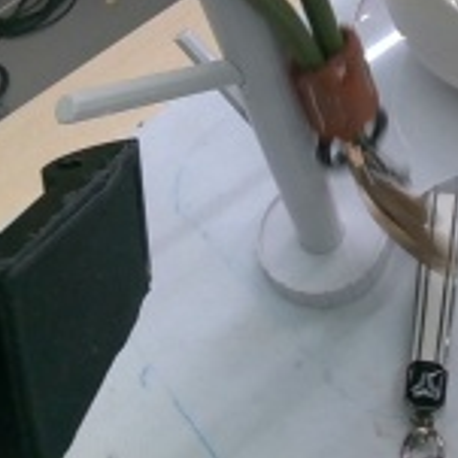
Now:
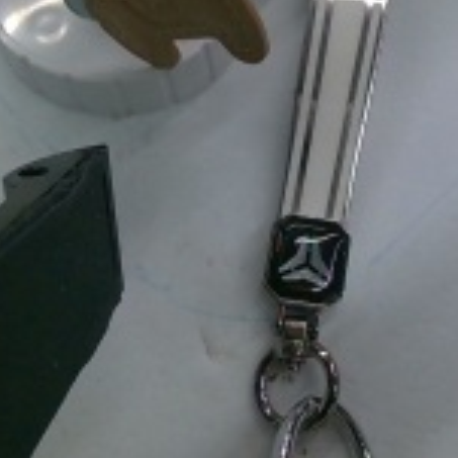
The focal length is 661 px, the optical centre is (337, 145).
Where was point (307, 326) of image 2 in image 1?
[428, 420]
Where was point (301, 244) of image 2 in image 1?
[422, 376]
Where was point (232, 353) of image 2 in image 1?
[390, 435]
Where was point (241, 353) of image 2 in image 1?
[394, 435]
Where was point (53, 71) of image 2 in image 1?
[294, 288]
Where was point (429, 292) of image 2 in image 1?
out of view
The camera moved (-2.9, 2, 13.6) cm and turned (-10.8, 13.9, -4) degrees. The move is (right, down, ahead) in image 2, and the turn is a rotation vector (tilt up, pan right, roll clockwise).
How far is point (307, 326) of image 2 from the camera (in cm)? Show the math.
Match in image 1: (428, 420)
Lens distortion: small
Corrected for the turn = (428, 420) rotated by (10.8, -13.9, 4) degrees = (252, 282)
Parallax in x = 252 - 307 = -55 px
Pixels from centre = 252 - 337 = -85 px
Depth = (focal length * move right - pixels from centre * move ahead) / parallax = (661 * (-2.9) - (-85) * 13.6) / (-55) = (-1916.9 - (-1156)) / (-55) = -760.9 / (-55) = 13.8 cm
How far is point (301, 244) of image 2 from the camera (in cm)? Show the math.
Match in image 1: (422, 376)
Lens distortion: small
Corrected for the turn = (422, 376) rotated by (10.8, -13.9, 4) degrees = (249, 243)
Parallax in x = 249 - 301 = -52 px
Pixels from centre = 249 - 337 = -88 px
Depth = (focal length * move right - pixels from centre * move ahead) / parallax = (661 * (-2.9) - (-88) * 13.6) / (-52) = (-1916.9 - (-1196.8)) / (-52) = -720.1 / (-52) = 13.8 cm
